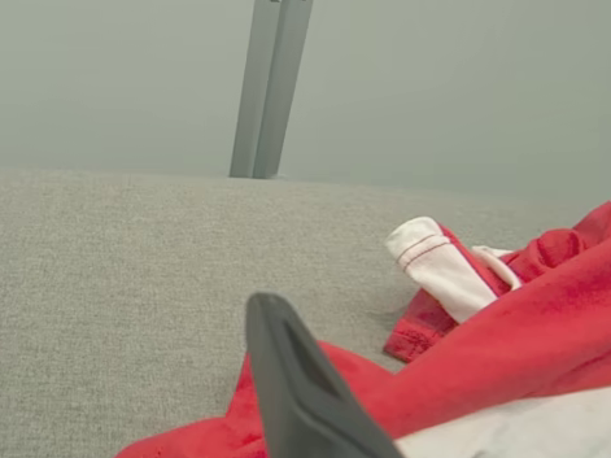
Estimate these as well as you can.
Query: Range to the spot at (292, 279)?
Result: 15.0 inches
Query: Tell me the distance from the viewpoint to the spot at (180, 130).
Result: 32.8 inches
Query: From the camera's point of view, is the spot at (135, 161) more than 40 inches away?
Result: no
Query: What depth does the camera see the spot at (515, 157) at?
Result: 39.1 inches
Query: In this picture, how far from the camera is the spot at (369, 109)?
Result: 35.6 inches
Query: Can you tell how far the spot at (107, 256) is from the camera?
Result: 14.3 inches
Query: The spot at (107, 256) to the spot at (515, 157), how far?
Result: 29.4 inches
